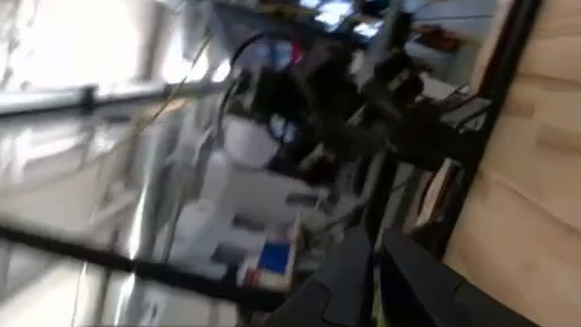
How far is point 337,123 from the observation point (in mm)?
462

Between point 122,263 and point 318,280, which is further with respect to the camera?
point 122,263

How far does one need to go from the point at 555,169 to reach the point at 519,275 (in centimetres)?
12.6

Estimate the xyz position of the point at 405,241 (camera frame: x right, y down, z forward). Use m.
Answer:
(0.026, 0.018, 0.090)

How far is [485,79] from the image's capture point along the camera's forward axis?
0.653 m

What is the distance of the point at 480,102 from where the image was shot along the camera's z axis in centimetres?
62.7

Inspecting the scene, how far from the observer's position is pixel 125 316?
4.281 m

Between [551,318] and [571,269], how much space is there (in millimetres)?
52

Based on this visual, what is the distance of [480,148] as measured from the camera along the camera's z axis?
24.56 inches

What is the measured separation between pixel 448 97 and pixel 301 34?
549 mm

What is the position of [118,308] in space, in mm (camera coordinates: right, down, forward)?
(-1724, 1471, 4286)

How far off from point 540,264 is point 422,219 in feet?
1.172

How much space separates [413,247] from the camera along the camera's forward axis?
8.7 cm

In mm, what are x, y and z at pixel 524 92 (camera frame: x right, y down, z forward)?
(332, -102, 544)

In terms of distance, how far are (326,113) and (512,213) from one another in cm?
26.8

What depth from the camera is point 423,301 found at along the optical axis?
6.4 cm

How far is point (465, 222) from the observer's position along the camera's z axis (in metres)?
0.616

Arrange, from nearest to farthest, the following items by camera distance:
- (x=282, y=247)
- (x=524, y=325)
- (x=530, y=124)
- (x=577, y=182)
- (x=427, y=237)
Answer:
(x=524, y=325) < (x=577, y=182) < (x=530, y=124) < (x=427, y=237) < (x=282, y=247)

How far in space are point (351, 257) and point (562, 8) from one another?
595mm

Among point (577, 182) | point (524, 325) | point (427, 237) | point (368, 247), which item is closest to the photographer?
point (524, 325)

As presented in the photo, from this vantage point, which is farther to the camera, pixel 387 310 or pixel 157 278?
pixel 157 278

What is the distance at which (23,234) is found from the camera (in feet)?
2.361

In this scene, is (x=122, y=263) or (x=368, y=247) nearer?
(x=368, y=247)
